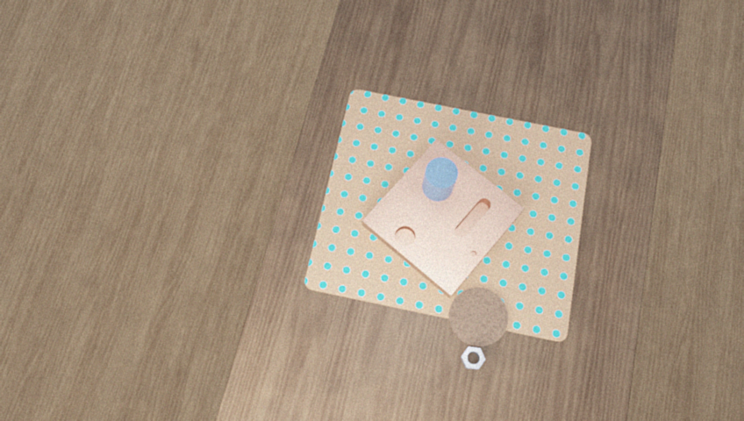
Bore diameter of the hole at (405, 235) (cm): 3.4
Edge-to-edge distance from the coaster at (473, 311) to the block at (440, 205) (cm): 0.6
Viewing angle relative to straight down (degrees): 17
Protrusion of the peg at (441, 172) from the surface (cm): 6.8
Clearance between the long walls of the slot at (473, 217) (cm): 2.2
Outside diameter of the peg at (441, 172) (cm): 5.2
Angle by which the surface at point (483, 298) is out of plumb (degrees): 90
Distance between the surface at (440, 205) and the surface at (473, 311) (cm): 18.1
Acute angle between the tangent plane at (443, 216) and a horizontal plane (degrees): 0
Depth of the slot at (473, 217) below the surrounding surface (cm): 2.5
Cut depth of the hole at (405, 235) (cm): 1.9
